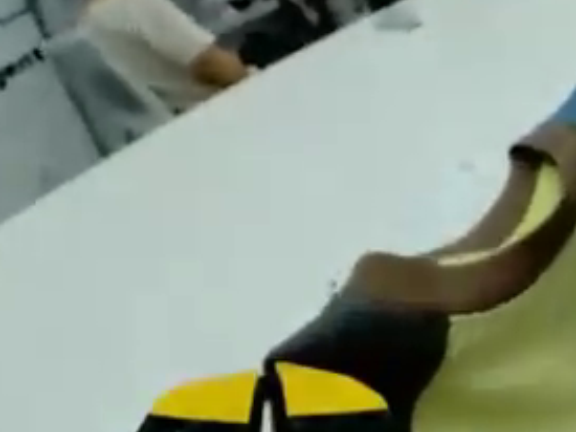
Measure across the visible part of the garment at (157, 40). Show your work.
Physical span ≈ 21.6 cm
Opposite edges: (127, 77), (182, 10)
Span in the image = √((182 − 127)² + (77 − 10)²) = 87 px
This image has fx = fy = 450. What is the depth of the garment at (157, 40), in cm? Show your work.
Distance = focal length × physical span ÷ span in the image = 450 × 21.6 ÷ 87 = 111.7 cm
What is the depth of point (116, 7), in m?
1.054
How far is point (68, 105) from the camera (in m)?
2.358
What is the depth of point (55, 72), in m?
2.283
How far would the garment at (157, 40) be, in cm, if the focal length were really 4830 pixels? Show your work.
Distance = focal length × physical span ÷ span in the image = 4830 × 21.6 ÷ 87 = 1199.2 cm
